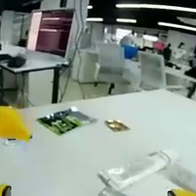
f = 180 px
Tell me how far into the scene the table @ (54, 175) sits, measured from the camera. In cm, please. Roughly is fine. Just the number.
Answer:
31
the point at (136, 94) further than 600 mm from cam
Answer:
yes
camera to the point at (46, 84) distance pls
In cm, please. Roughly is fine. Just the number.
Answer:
210
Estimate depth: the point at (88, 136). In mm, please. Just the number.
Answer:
470
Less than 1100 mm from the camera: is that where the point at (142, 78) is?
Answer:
no
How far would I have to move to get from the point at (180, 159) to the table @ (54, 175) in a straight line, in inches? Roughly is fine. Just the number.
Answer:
12
